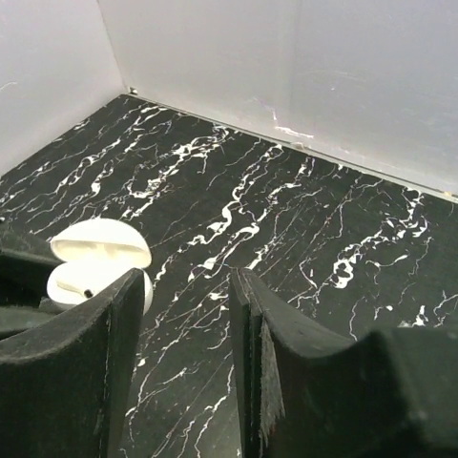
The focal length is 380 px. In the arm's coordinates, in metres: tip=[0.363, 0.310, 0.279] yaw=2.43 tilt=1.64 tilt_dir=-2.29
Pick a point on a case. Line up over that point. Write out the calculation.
Case: at (96, 262)
Going straight down, the gripper lands at: (235, 447)
Error right in the picture: about -0.047 m
Error up in the picture: about 0.022 m
Picture right, in the arm's axes = (cos(yaw), sin(yaw)) = (cos(2.43), sin(2.43)) = (-0.757, 0.653)
Picture up, in the arm's axes = (-sin(yaw), cos(yaw)) = (-0.653, -0.757)
Move = error right * picture right + error up * picture up = -0.047 * (-0.757, 0.653) + 0.022 * (-0.653, -0.757) = (0.021, -0.047) m
Target = tip + move = (0.363, 0.310) + (0.021, -0.047) = (0.384, 0.263) m
Distance to move = sqrt(0.021^2 + (-0.047)^2) = 0.051 m
Already lined up (within 0.02 m)? 0.051 >= 0.02, so no
